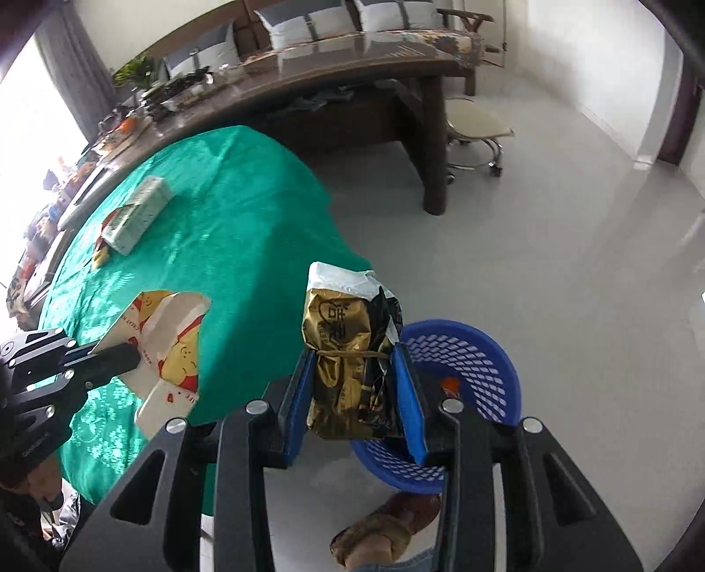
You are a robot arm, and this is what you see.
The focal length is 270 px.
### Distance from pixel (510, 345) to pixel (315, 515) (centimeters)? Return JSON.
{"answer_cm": 61.9}

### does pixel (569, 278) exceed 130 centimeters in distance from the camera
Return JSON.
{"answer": false}

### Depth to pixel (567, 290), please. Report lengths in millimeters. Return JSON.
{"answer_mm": 605}

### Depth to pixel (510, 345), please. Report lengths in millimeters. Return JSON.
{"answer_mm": 576}

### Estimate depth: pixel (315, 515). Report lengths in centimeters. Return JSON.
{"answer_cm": 46.2}

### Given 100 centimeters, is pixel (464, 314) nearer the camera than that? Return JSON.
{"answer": true}

